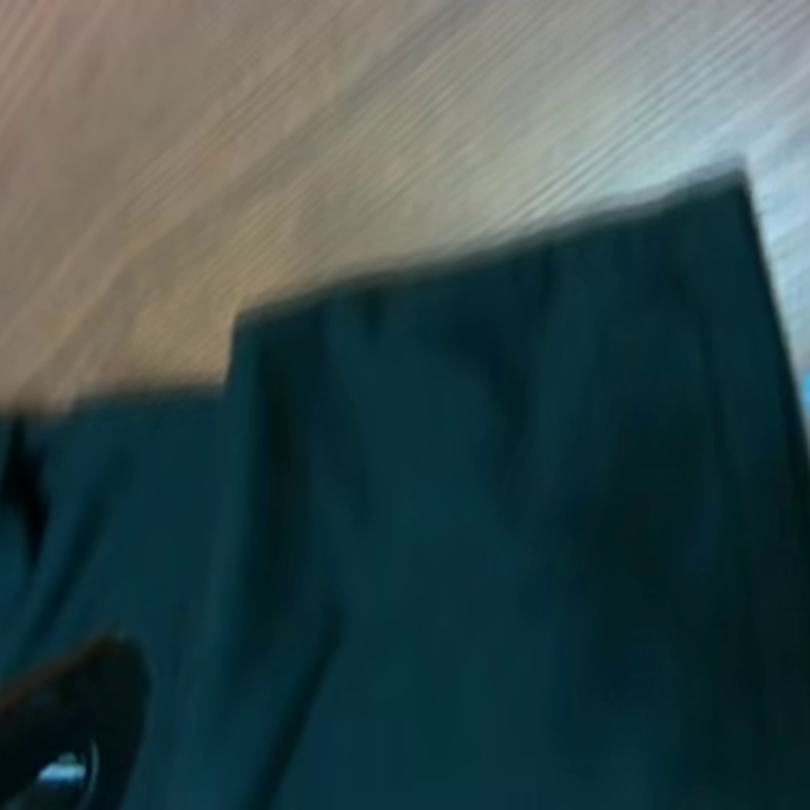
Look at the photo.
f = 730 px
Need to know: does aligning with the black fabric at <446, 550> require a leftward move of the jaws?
Yes.

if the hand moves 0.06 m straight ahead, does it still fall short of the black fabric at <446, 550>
Yes.

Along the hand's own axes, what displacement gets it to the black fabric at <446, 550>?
Left by 0.011 m, then down by 0.077 m, then forward by 0.132 m.

